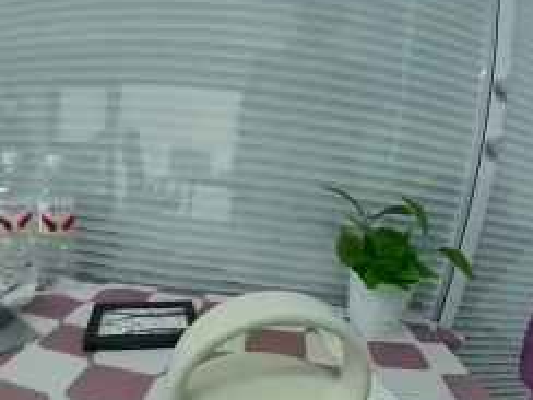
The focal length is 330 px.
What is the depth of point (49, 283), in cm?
52.0
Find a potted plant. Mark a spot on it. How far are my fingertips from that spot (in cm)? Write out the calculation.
Where the fingertips would meet: at (287, 398), depth ≈ 11.0 cm
Potted plant: at (381, 254), depth ≈ 47.3 cm
Ahead = object depth − fingertip depth = 47.3 − 11.0 = 36.3 cm
Right of the fingertips ≈ 16.4 cm
Down from the fingertips ≈ -4.1 cm
Total distance = √(ahead² + right² + down²) = √(36.3² + 16.4² + (-4.1)²) = 40.0 cm
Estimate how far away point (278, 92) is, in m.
0.518
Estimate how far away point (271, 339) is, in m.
0.457
